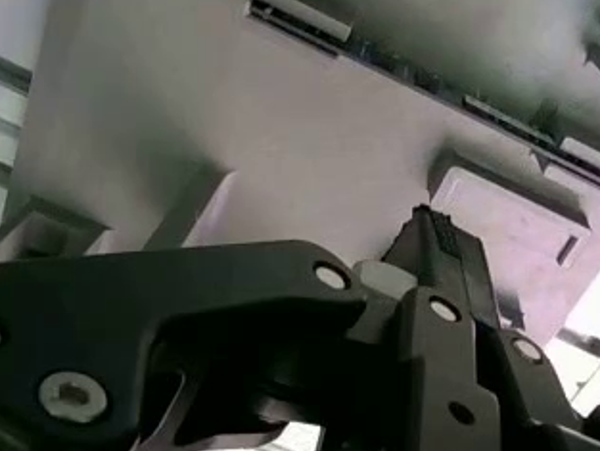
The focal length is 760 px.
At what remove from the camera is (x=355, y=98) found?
26.7 cm

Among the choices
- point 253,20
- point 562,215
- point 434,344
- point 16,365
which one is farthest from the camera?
point 562,215

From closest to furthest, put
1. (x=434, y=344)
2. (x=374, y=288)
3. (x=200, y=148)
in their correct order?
(x=434, y=344)
(x=374, y=288)
(x=200, y=148)

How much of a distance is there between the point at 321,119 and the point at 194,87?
45mm

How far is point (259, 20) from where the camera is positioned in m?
0.237

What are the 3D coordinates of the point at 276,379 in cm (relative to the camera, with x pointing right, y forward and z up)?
(-0.4, 11.9, -2.4)

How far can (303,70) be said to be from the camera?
26.5 centimetres

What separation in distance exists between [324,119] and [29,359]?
0.663 ft

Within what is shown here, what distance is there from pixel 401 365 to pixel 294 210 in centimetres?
18.6

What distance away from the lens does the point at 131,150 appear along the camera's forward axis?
28.8 cm

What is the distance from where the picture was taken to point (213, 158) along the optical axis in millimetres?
284

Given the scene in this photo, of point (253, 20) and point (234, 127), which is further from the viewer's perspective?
point (234, 127)

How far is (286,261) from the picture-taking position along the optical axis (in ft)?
0.395

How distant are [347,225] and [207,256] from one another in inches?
7.03

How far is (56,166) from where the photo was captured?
29.6 cm

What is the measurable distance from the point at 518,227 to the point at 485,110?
0.048m

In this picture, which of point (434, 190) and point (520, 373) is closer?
point (520, 373)

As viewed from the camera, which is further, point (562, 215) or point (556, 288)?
point (556, 288)

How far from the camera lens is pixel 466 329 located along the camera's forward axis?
0.402 ft

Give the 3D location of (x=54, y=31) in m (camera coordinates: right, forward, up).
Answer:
(-0.082, 0.274, 0.065)

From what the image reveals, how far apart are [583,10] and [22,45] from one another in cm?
19.2

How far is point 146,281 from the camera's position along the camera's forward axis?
10.0 cm

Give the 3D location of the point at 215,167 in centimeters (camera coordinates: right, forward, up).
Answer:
(-3.0, 28.6, 2.0)
